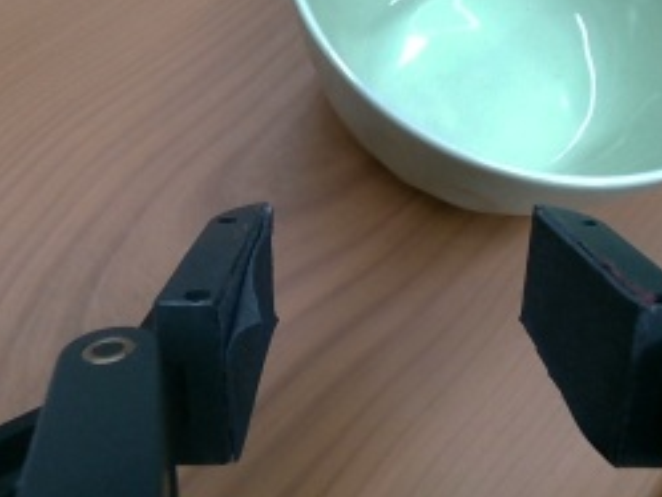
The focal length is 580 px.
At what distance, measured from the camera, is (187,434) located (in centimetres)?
7.8

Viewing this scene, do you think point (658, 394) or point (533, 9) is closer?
point (658, 394)

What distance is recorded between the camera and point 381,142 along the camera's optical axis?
0.134 meters

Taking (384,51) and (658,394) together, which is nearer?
(658,394)

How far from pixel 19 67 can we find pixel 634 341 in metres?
0.184

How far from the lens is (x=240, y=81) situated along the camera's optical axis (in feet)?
0.596

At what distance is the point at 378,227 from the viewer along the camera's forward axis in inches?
6.73

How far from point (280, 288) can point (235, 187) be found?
3.3 cm

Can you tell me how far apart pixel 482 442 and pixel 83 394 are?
120 mm

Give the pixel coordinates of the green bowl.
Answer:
(556,30)

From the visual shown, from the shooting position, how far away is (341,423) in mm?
154

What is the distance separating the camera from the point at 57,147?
0.171 m

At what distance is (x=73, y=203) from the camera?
16.6 centimetres

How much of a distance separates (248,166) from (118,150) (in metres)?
0.039

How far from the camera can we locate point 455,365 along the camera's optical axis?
16.1 cm

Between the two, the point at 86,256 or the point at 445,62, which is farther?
the point at 445,62

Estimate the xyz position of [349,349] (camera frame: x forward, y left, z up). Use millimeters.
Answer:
(160, -5, -28)

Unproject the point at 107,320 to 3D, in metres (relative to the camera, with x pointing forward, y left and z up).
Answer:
(0.158, 0.060, -0.019)
